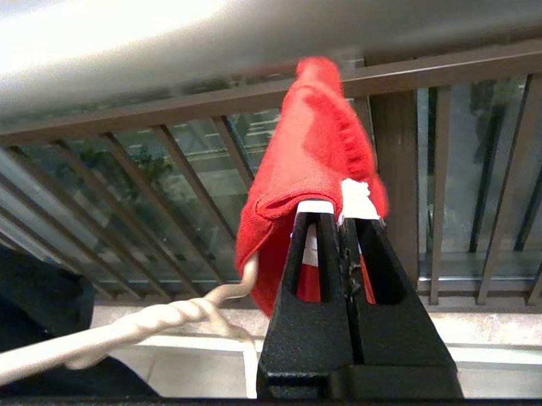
- Find the real distance, not the image one, between the point at column 233, row 389 and the point at column 265, row 126.
- roughly 1.035 m
- Find the real distance, not the image one, between the point at column 3, row 235 and the point at column 257, row 319.
- roughly 0.816 m
- Depth of the point at column 257, row 319 from the viewer?
- roughly 1.196 m
- What's the distance from my viewpoint to the point at column 3, row 235?
- roughly 1.172 m
- Is the point at column 233, row 389 at less than 0.8 m from the camera? Answer yes or no.
- no
- Depth of the point at column 265, row 126 from the viewer?
- roughly 0.669 m
